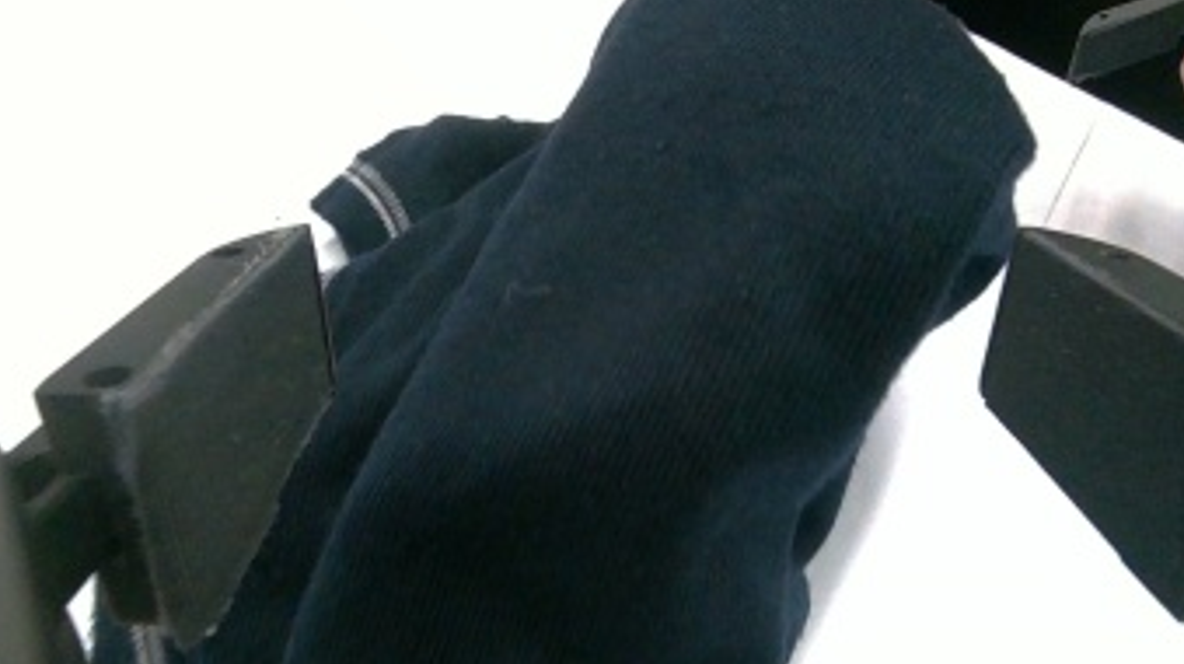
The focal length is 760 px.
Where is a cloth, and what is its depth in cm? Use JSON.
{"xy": [644, 288], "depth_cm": 12.3}
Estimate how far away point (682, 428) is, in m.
0.12
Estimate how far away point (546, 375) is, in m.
0.12
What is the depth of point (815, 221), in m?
0.12
